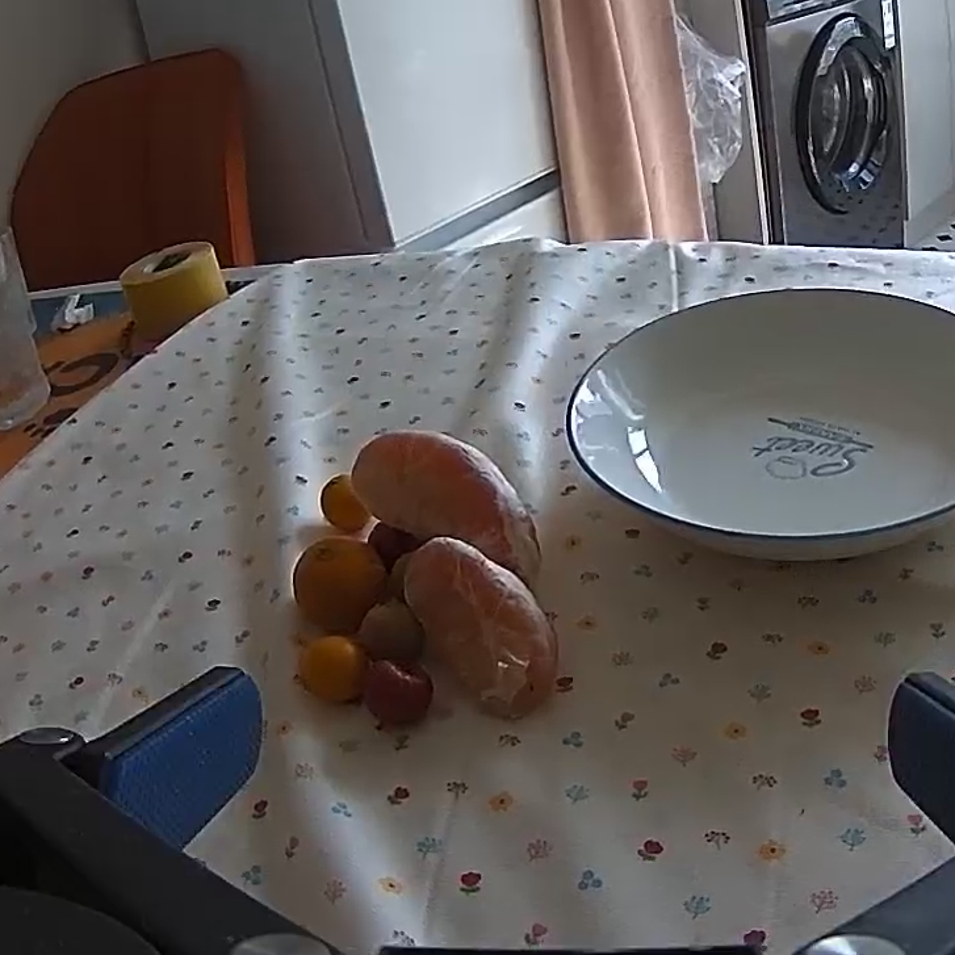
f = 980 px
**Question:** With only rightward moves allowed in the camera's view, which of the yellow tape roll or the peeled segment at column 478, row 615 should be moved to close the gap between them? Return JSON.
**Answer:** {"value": "the yellow tape roll"}

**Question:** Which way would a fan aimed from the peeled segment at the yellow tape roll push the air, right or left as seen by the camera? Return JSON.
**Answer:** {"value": "left"}

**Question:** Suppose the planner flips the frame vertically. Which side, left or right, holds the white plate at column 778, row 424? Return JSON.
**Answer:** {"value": "right"}

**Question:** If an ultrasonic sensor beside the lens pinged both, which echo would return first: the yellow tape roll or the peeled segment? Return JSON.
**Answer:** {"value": "the peeled segment"}

